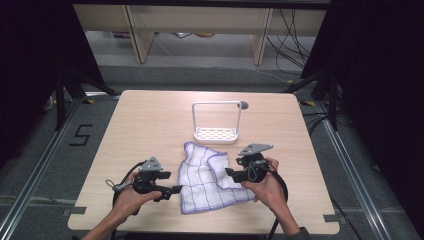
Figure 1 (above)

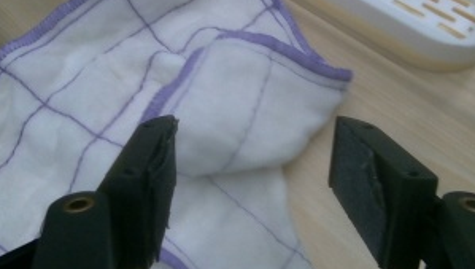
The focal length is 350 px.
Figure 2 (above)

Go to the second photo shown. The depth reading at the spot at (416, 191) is 72 millimetres.
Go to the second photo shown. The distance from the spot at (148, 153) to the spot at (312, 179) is 128 millimetres.
